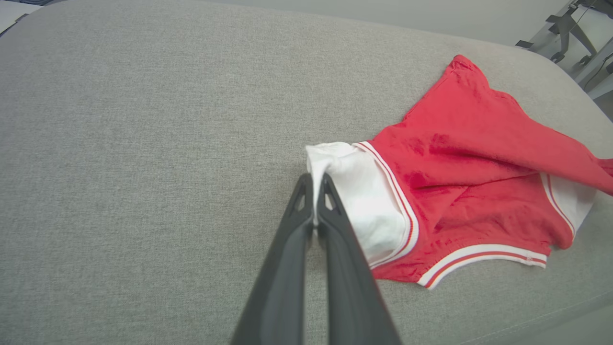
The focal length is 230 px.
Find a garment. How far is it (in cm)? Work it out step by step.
Position in the image: (486, 182)
Edge pixels: (420, 99), (519, 262)
Size in pixels = sqrt((519 - 420)^2 + (262 - 99)^2) = 191 px
Real size: about 21.1 cm
Depth = focal length * real size / size in pixels = 230 * 21.1 / 191 = 25.4 cm
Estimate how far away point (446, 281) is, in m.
0.214
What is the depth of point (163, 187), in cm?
19.9
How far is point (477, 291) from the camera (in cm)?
21.6
